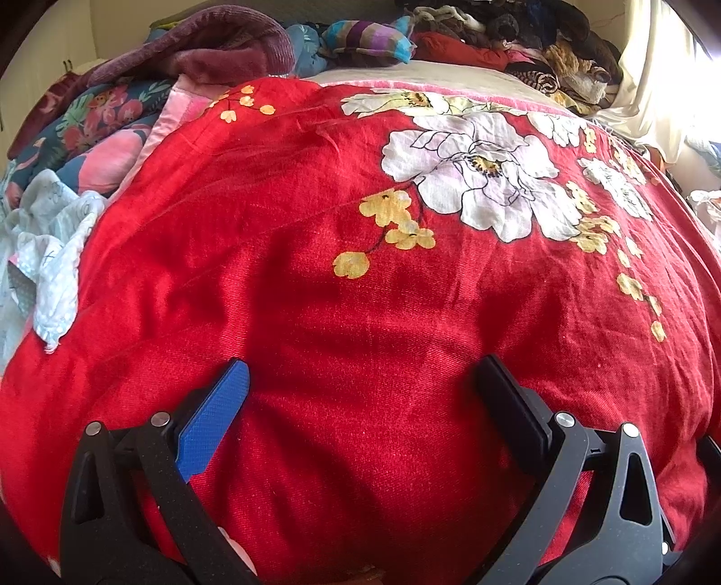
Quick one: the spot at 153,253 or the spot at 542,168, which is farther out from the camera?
the spot at 542,168
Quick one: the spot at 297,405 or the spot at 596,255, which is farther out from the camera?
the spot at 596,255
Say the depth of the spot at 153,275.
12.3 centimetres
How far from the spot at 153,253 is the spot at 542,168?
28.6 centimetres
